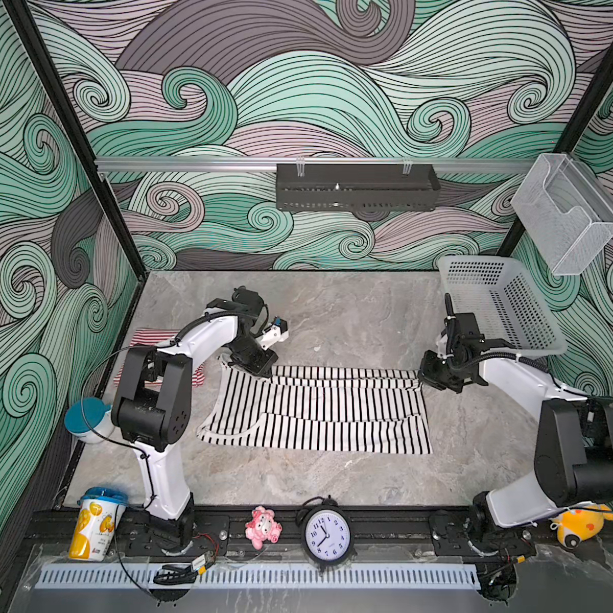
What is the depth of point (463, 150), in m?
0.960
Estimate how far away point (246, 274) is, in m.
1.238
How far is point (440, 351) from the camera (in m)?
1.036
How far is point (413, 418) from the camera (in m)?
0.897
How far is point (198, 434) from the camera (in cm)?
87.3
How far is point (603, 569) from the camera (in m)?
0.707
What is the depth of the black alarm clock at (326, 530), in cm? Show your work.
Edge pixels: (303, 541), (350, 519)
Physical size ≈ 10.2 cm
Apparent size = sqrt((350 - 303)^2 + (541 - 519)^2) = 52 px
Focal length ≈ 370 px
Depth = focal length * physical size / apparent size = 370 * 10.2 / 52 = 72.6 cm
